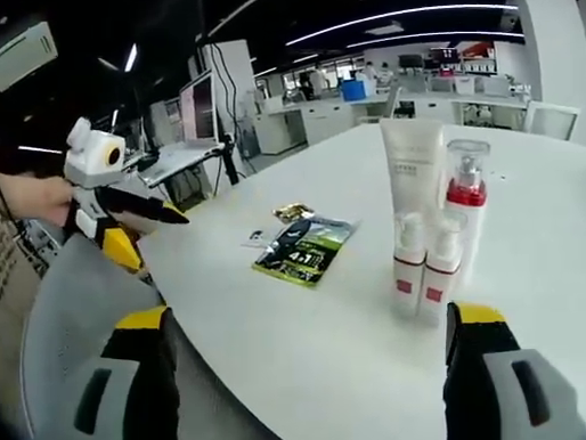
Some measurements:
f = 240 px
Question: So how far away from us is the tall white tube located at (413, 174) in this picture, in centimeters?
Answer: 20 centimeters.

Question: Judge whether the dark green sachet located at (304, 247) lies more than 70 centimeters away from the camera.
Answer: No.

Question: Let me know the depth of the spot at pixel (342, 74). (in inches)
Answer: 187 inches.

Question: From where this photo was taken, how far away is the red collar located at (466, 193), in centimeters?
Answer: 16 centimeters.

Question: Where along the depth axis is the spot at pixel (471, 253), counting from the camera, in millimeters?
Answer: 181 millimeters.

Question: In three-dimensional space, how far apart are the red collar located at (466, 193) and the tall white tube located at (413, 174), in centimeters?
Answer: 5 centimeters.

